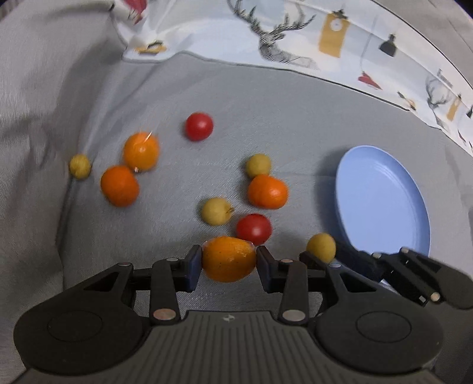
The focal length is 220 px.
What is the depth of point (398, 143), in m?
0.329
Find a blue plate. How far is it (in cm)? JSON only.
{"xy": [384, 204], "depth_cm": 26.2}
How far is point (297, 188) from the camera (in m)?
0.247
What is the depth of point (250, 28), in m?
0.362
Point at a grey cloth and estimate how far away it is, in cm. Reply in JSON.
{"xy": [280, 118], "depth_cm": 28.6}
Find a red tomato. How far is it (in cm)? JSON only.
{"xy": [253, 227], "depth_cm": 19.3}
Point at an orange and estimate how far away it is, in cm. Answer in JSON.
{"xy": [229, 260], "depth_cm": 13.6}
